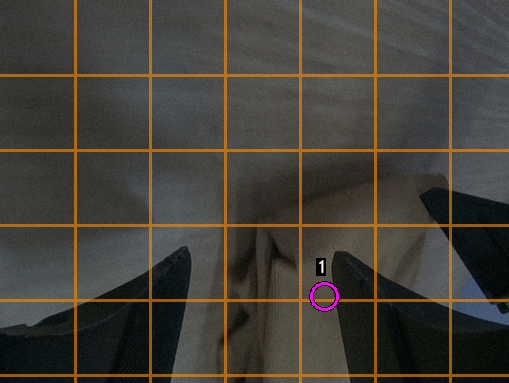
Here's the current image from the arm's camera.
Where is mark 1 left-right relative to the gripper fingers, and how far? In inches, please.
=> 1.4 to the right
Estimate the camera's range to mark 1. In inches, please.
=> 8.0
